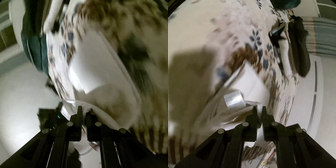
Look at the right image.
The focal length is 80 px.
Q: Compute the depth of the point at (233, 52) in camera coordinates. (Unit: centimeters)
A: around 18.5 centimeters
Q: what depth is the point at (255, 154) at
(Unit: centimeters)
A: around 34.2 centimeters
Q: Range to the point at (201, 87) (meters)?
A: around 0.135 meters
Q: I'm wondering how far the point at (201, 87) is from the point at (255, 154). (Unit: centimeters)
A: around 49.1 centimeters
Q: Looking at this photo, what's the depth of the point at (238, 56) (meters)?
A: around 0.203 meters
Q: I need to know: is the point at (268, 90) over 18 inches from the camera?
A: no
